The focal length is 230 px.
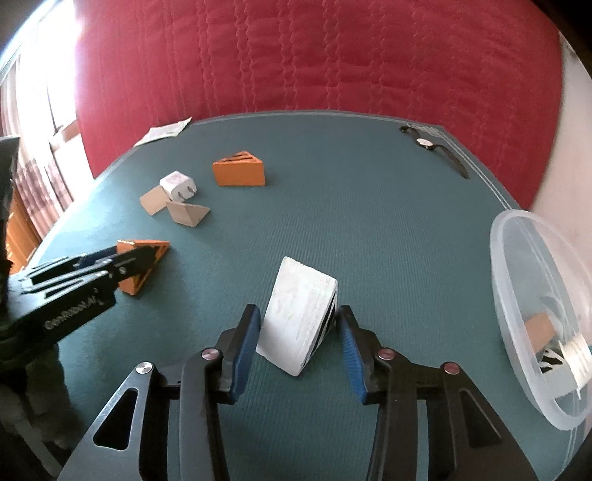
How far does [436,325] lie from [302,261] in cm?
10.6

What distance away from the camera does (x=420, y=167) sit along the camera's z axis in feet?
0.867

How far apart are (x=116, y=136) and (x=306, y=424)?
2.872ft

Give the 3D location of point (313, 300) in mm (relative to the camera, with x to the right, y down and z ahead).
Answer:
(8, 22, 103)

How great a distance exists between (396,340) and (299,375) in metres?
0.061

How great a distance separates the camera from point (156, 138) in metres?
0.431

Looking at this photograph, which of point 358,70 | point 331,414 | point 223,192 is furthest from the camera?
point 358,70

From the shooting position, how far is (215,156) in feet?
1.011

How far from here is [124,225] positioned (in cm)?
21.4

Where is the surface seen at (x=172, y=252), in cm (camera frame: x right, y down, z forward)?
(-10.8, 0.0, 18.0)

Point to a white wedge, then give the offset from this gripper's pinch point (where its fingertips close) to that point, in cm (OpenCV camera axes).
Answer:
[296,315], offset (-0.1, -0.6, -2.3)

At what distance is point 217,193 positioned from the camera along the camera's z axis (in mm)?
235

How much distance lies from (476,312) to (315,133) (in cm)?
34.2

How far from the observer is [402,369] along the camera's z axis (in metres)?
0.066

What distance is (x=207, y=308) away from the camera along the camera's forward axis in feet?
0.471

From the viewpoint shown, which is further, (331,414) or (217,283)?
(217,283)

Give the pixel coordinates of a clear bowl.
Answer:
(518, 259)

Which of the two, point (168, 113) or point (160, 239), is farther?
point (168, 113)

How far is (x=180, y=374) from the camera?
6.8 centimetres
